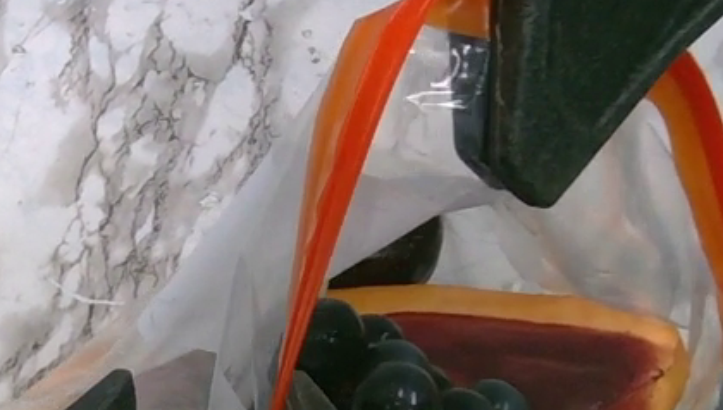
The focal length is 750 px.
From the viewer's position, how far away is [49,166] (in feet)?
1.256

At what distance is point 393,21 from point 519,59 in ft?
0.060

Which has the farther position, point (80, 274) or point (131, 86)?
point (131, 86)

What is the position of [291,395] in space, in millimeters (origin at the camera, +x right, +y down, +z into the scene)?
(-12, 32, 124)

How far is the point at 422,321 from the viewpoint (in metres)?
0.192

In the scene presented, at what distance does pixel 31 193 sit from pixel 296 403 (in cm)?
30.5

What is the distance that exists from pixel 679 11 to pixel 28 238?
1.076 ft

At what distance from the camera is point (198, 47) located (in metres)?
0.431

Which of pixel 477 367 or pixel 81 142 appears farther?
pixel 81 142

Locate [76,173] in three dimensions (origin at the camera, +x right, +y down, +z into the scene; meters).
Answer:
(-0.152, -0.018, 0.384)

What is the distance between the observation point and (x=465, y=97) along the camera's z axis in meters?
0.119

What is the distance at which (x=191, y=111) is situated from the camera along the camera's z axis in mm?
413

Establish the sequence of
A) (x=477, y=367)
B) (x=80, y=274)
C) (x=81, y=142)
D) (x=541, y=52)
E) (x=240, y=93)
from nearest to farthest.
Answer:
(x=541, y=52) < (x=477, y=367) < (x=80, y=274) < (x=81, y=142) < (x=240, y=93)

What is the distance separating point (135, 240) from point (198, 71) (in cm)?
10.9

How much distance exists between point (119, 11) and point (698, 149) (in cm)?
35.5

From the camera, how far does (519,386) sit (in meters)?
0.194

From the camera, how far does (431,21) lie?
11.6 centimetres

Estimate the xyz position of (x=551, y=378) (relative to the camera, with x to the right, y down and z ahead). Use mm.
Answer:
(47, 44, 196)

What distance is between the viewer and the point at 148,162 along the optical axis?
15.53 inches

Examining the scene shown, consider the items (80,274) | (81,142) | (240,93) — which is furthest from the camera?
(240,93)

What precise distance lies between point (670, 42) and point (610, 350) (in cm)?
9.8

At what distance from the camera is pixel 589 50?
11.5 cm

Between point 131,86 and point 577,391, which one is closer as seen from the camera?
point 577,391
